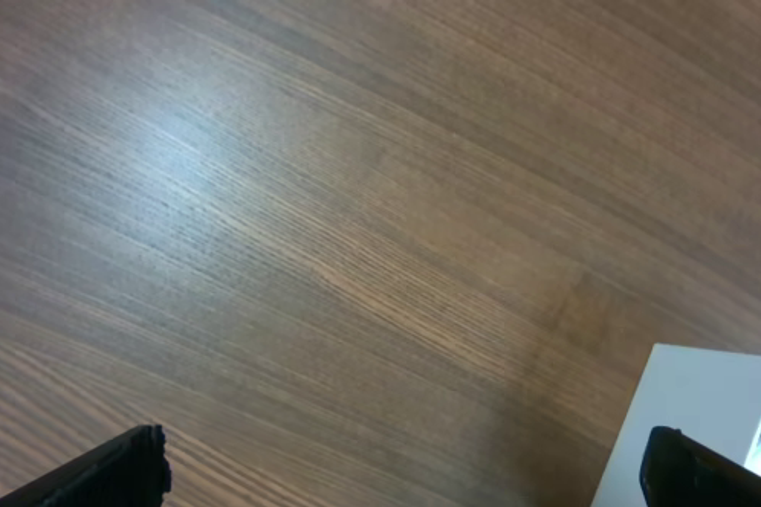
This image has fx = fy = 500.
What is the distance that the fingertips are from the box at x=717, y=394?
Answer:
258 mm.
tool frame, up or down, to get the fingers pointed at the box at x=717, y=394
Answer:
Down.
